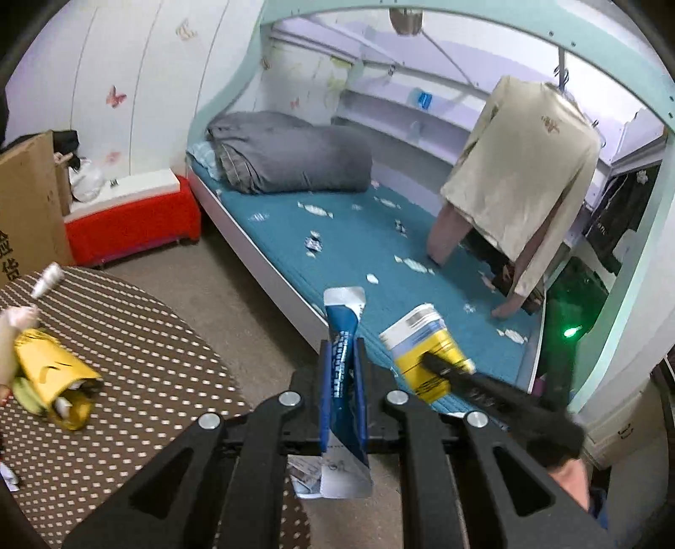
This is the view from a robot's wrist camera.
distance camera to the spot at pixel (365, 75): 156.0 centimeters
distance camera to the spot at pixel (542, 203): 56.4 centimeters
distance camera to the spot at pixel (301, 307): 77.1 centimeters
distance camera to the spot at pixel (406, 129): 149.6 centimeters
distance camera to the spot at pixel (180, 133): 115.0 centimeters
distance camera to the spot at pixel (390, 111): 152.3 centimeters
